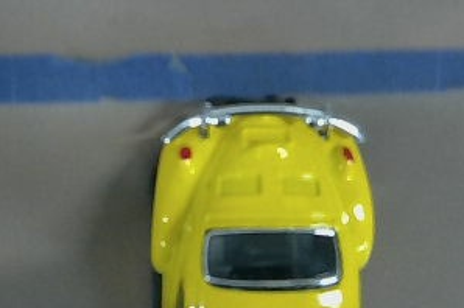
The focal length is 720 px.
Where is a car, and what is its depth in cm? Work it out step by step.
Pixel: (262, 245)
Opposite edges: (161, 294), (358, 294)
Apparent span = 358 - 161 = 197 px
Physical span: about 4.1 cm
Depth = focal length * physical span / apparent span = 720 * 4.1 / 197 = 15.0 cm
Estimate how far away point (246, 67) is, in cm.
15.7
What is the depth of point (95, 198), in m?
0.165
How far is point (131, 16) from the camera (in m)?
0.150
